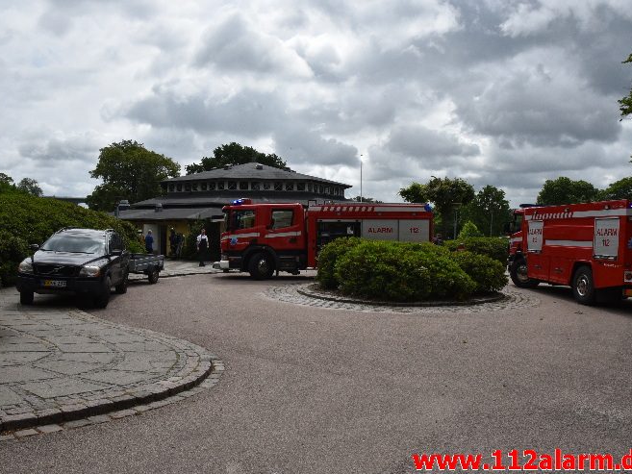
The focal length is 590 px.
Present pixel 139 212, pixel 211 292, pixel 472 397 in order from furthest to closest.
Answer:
pixel 139 212
pixel 211 292
pixel 472 397

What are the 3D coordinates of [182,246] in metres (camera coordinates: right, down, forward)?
(-8.79, 0.63, 38.25)

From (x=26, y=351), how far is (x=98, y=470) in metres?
4.00

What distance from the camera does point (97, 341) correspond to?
824cm

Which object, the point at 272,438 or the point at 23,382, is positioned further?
the point at 23,382

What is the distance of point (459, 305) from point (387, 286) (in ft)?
5.63

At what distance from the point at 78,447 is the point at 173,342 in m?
4.12

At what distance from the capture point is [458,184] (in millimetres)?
53327

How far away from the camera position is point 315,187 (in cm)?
5302

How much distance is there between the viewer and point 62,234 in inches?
555

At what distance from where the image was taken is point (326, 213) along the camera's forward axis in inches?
872

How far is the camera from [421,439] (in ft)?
15.3

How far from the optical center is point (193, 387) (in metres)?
6.19

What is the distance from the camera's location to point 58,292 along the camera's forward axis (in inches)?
474

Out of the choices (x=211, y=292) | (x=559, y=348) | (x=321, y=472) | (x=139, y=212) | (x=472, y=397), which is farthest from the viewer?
(x=139, y=212)

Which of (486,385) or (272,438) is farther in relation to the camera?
(486,385)

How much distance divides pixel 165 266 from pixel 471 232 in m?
35.4

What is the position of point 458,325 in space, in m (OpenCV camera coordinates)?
(2.62, 1.63, 10.84)

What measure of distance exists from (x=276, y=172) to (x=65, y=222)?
3584 cm

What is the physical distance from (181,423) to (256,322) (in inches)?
229

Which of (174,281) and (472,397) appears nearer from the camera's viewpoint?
(472,397)

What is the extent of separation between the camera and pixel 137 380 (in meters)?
6.17

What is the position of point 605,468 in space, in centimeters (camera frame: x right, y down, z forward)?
(205, 164, 420)
